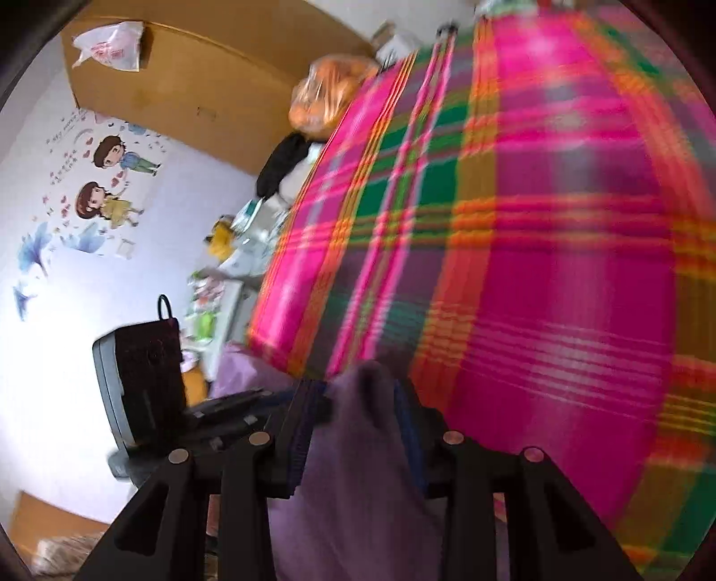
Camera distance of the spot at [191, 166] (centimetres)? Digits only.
115.7
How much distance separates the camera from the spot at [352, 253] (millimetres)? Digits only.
215
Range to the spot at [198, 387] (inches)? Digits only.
44.1
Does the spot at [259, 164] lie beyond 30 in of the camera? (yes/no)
Yes.
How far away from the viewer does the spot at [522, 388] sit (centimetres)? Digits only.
9.3
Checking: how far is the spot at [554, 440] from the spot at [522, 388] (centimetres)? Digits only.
2.7
